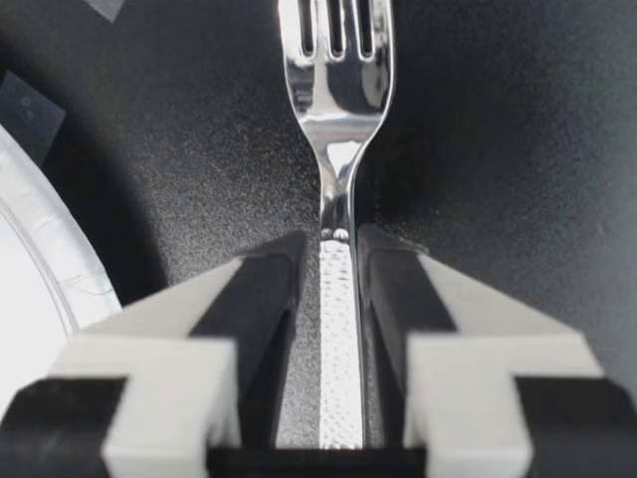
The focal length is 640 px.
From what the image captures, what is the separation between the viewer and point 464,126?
0.472 feet

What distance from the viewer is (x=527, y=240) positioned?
154 mm

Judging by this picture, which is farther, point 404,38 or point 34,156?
point 34,156

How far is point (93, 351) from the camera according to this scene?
0.224ft

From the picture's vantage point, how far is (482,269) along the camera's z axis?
16.0cm

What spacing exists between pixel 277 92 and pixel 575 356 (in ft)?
0.335

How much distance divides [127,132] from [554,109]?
0.102 m

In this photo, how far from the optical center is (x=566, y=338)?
6.8cm

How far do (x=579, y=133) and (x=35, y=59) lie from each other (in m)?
0.130

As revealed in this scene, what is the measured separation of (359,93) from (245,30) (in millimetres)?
34

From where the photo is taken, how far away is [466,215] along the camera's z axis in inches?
6.06

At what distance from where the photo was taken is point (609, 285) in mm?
156

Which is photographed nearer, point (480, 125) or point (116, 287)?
point (480, 125)

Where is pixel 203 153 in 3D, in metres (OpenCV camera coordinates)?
(-0.028, -0.024, 0.159)

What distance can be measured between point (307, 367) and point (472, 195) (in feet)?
0.231

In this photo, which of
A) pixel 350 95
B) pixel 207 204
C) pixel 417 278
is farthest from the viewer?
pixel 207 204

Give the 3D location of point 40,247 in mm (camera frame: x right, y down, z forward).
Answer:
(-73, 0, 167)

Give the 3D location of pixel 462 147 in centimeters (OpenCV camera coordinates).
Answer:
(3.4, -2.3, 14.6)

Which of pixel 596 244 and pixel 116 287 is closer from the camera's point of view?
pixel 596 244

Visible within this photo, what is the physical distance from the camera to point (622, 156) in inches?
5.55

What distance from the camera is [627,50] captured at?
0.429 feet

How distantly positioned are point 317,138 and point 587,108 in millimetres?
59

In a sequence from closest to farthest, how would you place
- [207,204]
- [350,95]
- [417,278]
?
1. [417,278]
2. [350,95]
3. [207,204]
